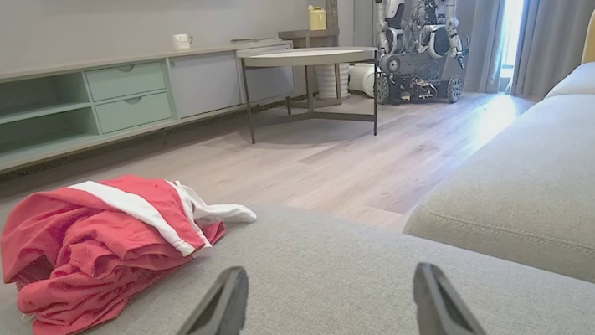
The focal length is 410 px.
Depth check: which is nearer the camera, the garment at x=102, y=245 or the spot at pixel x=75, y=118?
Looking at the garment at x=102, y=245 and the spot at pixel x=75, y=118, the camera sits closer to the garment at x=102, y=245.
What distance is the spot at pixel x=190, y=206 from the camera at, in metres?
The spot at pixel x=190, y=206 appears at a camera distance of 0.489 metres.
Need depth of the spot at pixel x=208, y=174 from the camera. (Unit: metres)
From the viewpoint of this photo, the spot at pixel x=208, y=174 is 2.003 metres away.
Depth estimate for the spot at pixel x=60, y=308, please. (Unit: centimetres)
The camera sees the spot at pixel x=60, y=308 at a depth of 35.9 centimetres.
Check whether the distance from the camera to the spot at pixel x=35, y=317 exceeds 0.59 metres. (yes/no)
no
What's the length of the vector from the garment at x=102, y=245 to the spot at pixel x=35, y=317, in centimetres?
Measured in 3D, the distance from the garment at x=102, y=245 to the spot at pixel x=35, y=317 is 11.0 centimetres.
